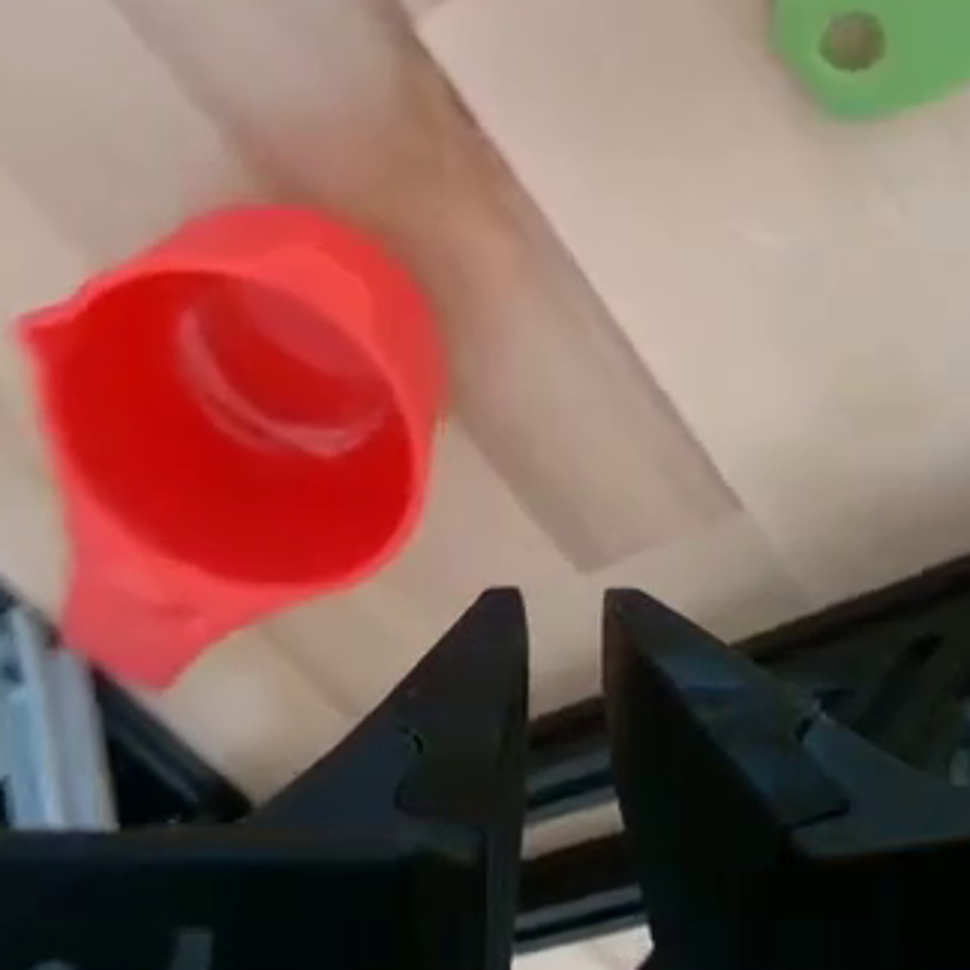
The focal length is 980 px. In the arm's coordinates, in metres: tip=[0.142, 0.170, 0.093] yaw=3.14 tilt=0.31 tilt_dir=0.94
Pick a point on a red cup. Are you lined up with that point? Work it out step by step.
Red cup: at (238, 355)
Where the gripper would land: (636, 255)
Error right in the image ≈ -0.084 m
Error up in the image ≈ -0.027 m
Image right, in the arm's axes = (cos(yaw), sin(yaw)) = (cos(3.14), sin(3.14)) = (-1.000, 0.002)
Image up, in the arm's axes = (-sin(yaw), cos(yaw)) = (-0.002, -1.000)
Move = error right × image right + error up × image up = -0.084 × (-1.000, 0.002) + (-0.027) × (-0.002, -1.000) = (0.084, 0.027) m
Target = tip + move = (0.142, 0.170) + (0.084, 0.027) = (0.226, 0.197) m
Length of the move = √(0.084² + 0.027²) = 0.088 m
Lined up (within 0.02 m)? 0.088 ≥ 0.02, so no
